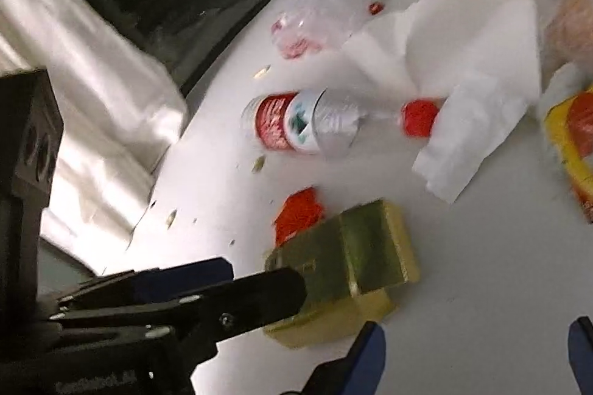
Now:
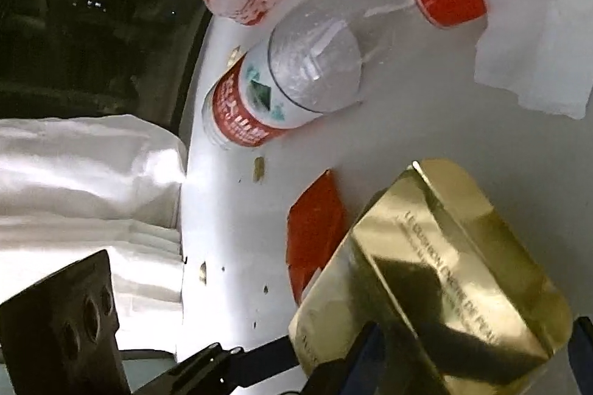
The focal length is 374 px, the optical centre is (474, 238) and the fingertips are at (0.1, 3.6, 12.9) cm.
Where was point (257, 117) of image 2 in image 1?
[287, 134]
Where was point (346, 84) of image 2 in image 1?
[343, 142]
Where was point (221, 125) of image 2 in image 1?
[260, 126]
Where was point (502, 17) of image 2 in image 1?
[436, 142]
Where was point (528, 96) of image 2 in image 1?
[431, 184]
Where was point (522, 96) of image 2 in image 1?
[429, 183]
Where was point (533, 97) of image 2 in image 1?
[433, 186]
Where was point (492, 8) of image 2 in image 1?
[433, 136]
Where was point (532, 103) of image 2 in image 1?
[432, 189]
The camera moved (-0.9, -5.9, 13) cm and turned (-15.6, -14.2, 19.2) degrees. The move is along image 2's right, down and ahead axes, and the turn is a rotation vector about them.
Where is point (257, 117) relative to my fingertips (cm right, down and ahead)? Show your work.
Same point in image 1: (287, 134)
Lens distortion: large, but it has little effect on this depth
With the camera's turn undone = (287, 134) rotated by (15.6, 14.2, -19.2) degrees = (340, 87)
Parallax in x = 340 - 257 = 83 px
Pixels from centre = 340 - 474 = -134 px
Depth = (focal length × move right - pixels from centre × move ahead) / parallax = (374 × (-0.9) - (-134) × 13) / 83 = (-336.6 - (-1742)) / 83 = 1405.4 / 83 = 16.9 cm
Right of the camera ≈ -11.7 cm
Down from the camera ≈ -6.6 cm
Offset = (right, down, depth) - fingertips = (-11.7, -6.6, 16.9) - (0.1, 3.6, 12.9) = (-11.8, -10.2, 4.0) cm
Is that point where the fingertips would close? no
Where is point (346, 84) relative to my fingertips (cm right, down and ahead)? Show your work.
Same point in image 1: (343, 142)
Lens distortion: large, but it has little effect on this depth
With the camera's turn undone = (343, 142) rotated by (15.6, 14.2, -19.2) degrees = (390, 72)
Parallax in x = 390 - 346 = 44 px
Pixels from centre = 390 - 474 = -84 px
Depth = (focal length × move right - pixels from centre × move ahead) / parallax = (374 × (-0.9) - (-84) × 13) / 44 = (-336.6 - (-1092)) / 44 = 755.4 / 44 = 17.2 cm
Right of the camera ≈ -6.6 cm
Down from the camera ≈ -7.9 cm
Offset = (right, down, depth) - fingertips = (-6.6, -7.9, 17.2) - (0.1, 3.6, 12.9) = (-6.7, -11.5, 4.3) cm
Is that point where the fingertips would close? no
